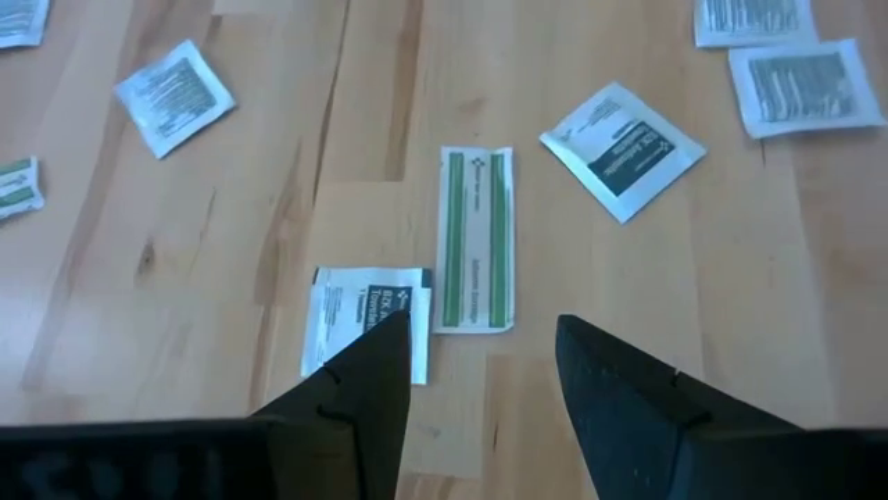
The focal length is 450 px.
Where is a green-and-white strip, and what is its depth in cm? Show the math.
Position in the image: (476, 227)
Edges: (474, 147), (474, 332)
Size in pixels = 332 - 147 = 185 px
True size ≈ 8.9 cm
Depth = focal length * true size / size in pixels = 450 * 8.9 / 185 = 21.6 cm
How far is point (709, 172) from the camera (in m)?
0.20
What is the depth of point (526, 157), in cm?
21.5
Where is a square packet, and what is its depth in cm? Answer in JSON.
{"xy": [802, 88], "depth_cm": 20.6}
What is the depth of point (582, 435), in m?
0.09
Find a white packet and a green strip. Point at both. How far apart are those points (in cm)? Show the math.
White packet: at (627, 153), depth ≈ 20.6 cm
Green strip: at (454, 196), depth ≈ 21.3 cm
Difference in the image plane ≈ 8.2 cm
Depth difference = 21.3 - 20.6 = 0.7 cm
Straight-line distance = sqrt(difference in the image plane^2 + depth difference^2) = sqrt(8.2^2 + 0.7^2) = 8.2 cm
